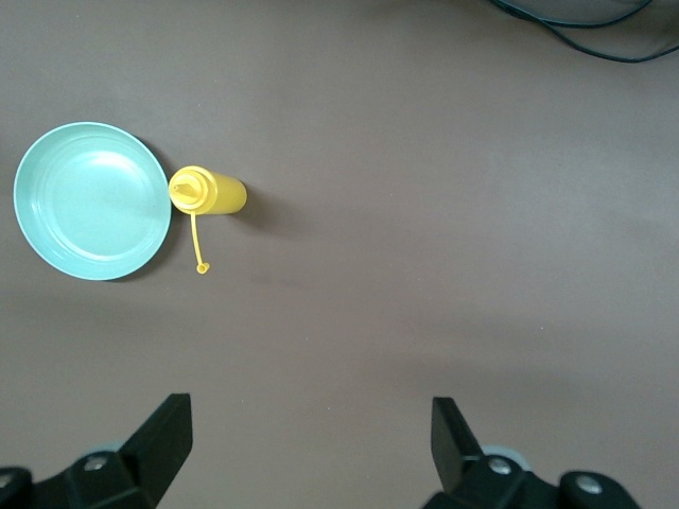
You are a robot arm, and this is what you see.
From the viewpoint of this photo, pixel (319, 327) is 55.4 centimeters away.
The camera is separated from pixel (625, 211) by 53.1 centimeters.
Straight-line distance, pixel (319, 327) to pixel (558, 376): 33.4 centimeters.
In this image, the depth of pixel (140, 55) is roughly 51.7 centimeters.
